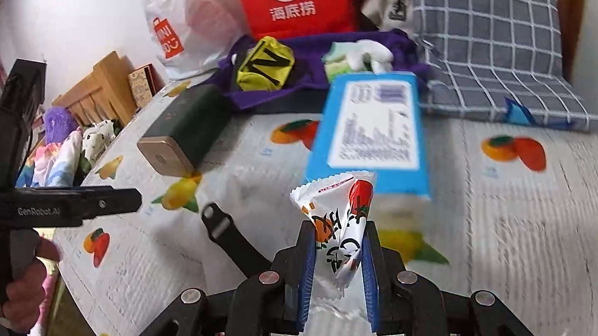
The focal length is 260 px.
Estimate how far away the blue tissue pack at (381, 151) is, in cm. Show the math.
Actual size ≈ 8.5 cm
Edges: (312, 151), (425, 151)
Apparent size = 425 - 312 = 113 px
Distance = focal length · actual size / apparent size = 260 · 8.5 / 113 = 19.6 cm
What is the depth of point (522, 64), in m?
0.32
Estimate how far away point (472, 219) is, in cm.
19.5
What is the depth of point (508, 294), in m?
0.14
